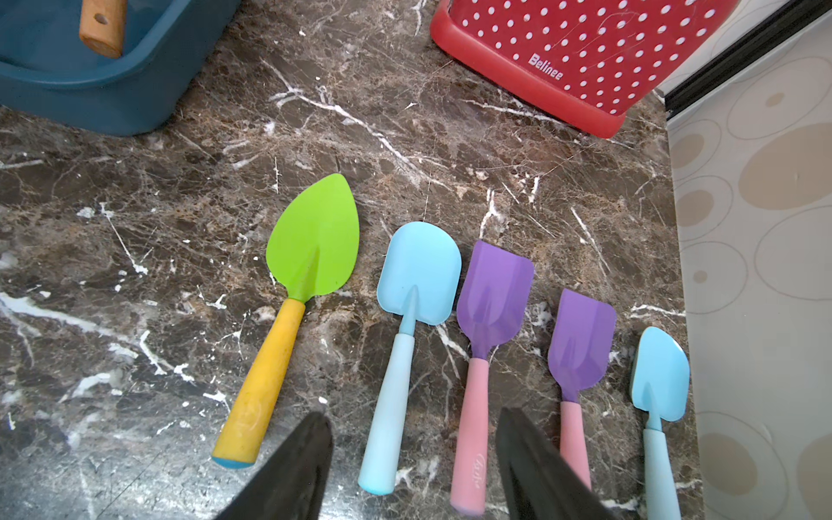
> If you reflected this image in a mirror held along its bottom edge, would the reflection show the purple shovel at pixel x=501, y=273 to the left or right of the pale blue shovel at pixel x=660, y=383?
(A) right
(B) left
B
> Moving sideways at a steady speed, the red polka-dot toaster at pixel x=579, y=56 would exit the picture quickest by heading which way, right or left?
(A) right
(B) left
A
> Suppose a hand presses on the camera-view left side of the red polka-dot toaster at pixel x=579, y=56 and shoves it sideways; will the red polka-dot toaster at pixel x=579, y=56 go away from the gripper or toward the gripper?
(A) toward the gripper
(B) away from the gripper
B
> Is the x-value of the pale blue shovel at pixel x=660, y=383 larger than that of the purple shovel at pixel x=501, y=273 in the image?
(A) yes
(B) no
A
